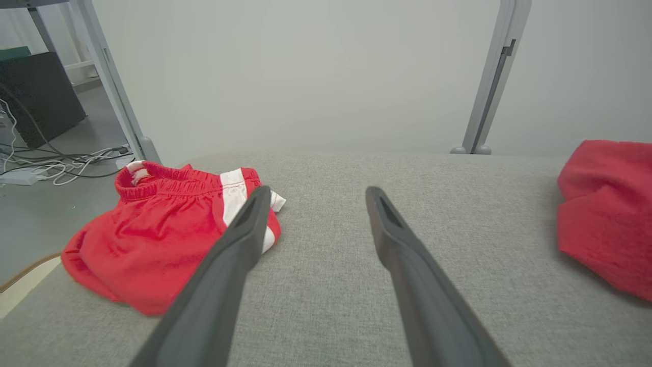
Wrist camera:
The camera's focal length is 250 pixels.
Operator: Depth estimate for the shorts located at 153,245, please.
Robot: Looks like 19.5 cm.
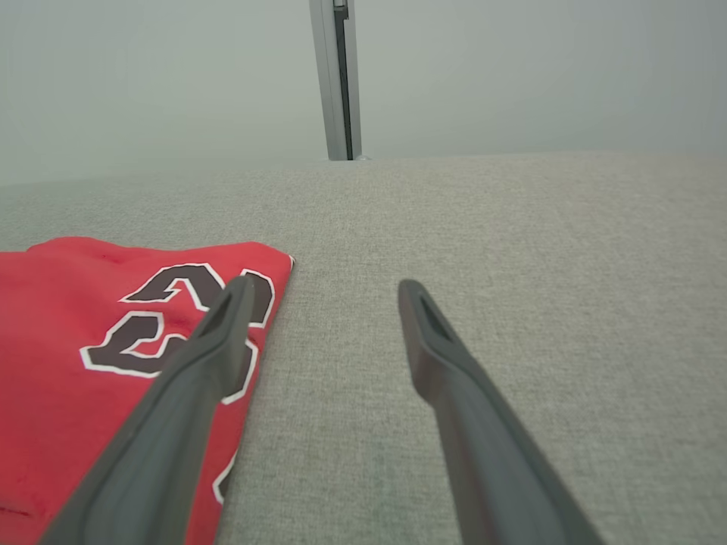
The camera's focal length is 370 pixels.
Operator: Depth estimate for the surface at 698,42, please.
Robot: Looks like 54.4 cm.
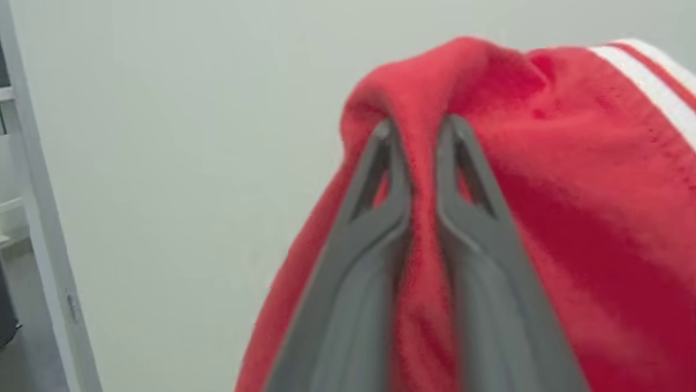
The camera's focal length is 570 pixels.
Operator: Depth estimate for the surface at 226,89, please.
Robot: Looks like 59.3 cm.
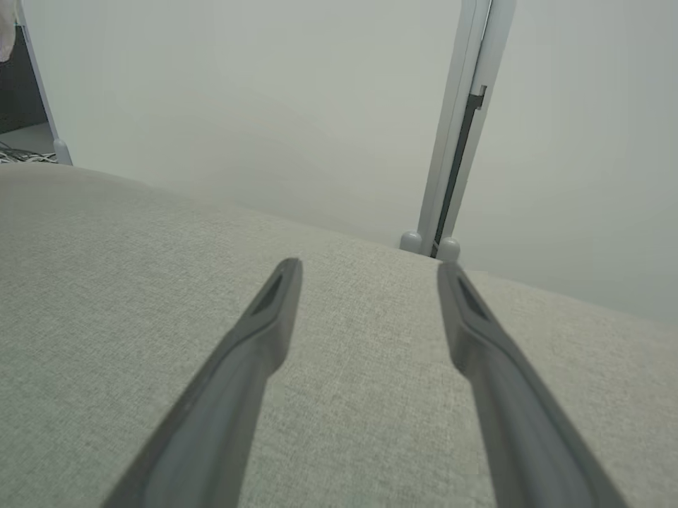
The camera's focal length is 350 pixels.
Operator: Depth estimate for the surface at 308,179, please.
Robot: Looks like 67.9 cm.
